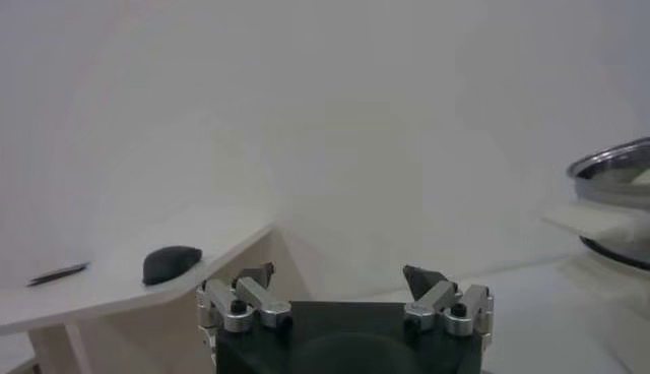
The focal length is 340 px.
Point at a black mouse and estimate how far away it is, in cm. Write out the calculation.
Position in the image: (170, 261)
Edge pixels: (143, 271), (201, 252)
Size in pixels = √((201 - 143)² + (271 - 252)²) = 61 px
True size ≈ 8.7 cm
Distance = focal length × true size / size in pixels = 340 × 8.7 / 61 = 48.5 cm
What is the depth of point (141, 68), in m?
0.724
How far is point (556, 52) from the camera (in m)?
0.585
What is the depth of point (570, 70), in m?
0.586
